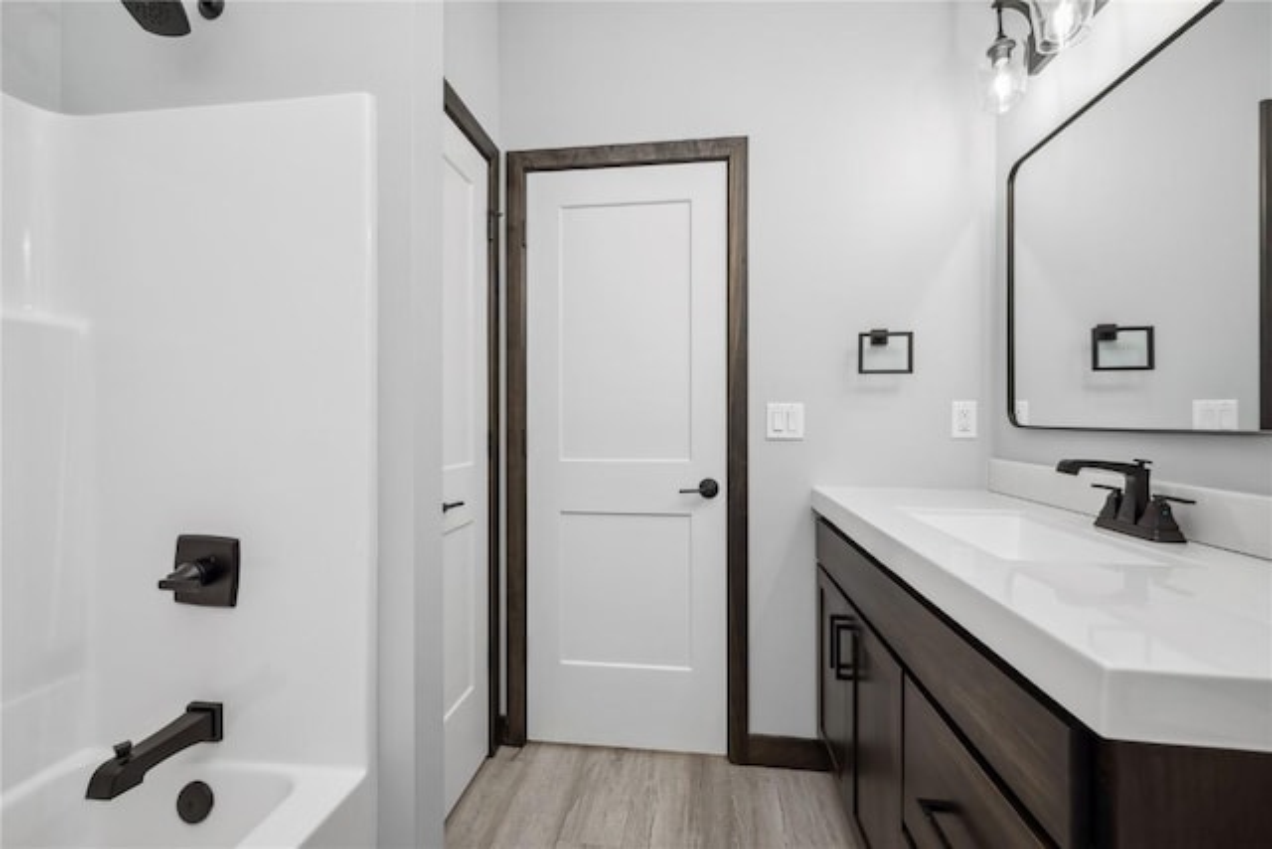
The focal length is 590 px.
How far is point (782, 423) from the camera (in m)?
2.016
